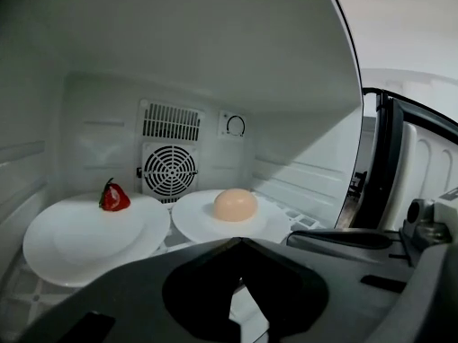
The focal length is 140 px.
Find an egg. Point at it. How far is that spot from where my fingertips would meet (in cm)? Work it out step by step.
Where the fingertips would meet: pixel (250, 234), depth ≈ 11.0 cm
Egg: pixel (236, 205), depth ≈ 14.9 cm
Ahead = object depth - fingertip depth = 14.9 - 11.0 = 3.9 cm
Right of the fingertips ≈ -1.3 cm
Down from the fingertips ≈ -1.7 cm
Distance = sqrt(ahead^2 + right^2 + down^2) = sqrt(3.9^2 + (-1.3)^2 + (-1.7)^2) = 4.4 cm
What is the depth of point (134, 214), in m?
0.126
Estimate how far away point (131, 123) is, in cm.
15.0
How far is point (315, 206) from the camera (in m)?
0.205
